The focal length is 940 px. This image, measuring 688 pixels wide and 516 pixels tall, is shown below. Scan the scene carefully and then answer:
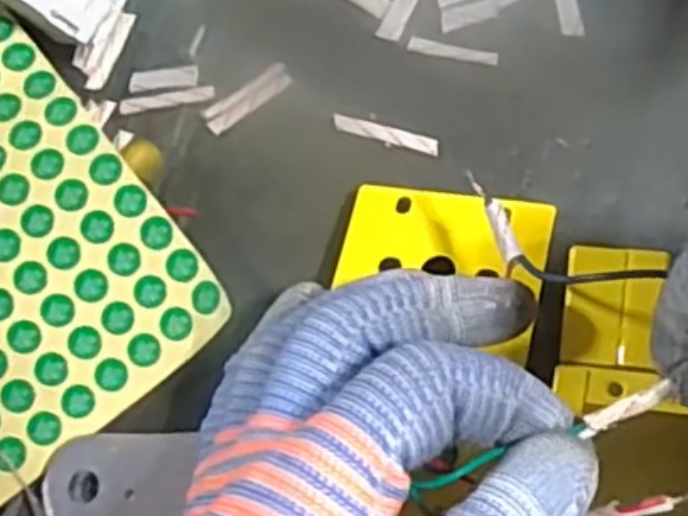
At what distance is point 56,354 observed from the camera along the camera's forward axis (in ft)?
0.940

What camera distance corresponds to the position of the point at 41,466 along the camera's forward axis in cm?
28.4

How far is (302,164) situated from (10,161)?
0.085 meters

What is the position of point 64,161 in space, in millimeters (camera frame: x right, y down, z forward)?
(-80, -28, 290)

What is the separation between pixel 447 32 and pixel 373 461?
0.164 m

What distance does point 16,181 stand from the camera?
0.957ft

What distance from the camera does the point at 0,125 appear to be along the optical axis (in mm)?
298

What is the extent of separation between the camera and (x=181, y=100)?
0.309 meters

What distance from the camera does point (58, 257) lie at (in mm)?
287

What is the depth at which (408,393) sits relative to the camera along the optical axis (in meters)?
0.189

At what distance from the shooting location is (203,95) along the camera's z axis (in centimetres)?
30.8

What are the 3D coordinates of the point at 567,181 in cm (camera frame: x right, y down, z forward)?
(6.9, -2.4, 28.4)

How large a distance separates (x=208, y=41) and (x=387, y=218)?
0.088m

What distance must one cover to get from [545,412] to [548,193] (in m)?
0.102

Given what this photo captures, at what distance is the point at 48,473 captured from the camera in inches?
10.99

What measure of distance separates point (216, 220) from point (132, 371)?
0.052 metres

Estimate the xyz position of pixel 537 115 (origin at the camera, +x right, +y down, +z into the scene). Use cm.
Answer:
(6.1, -4.4, 29.1)
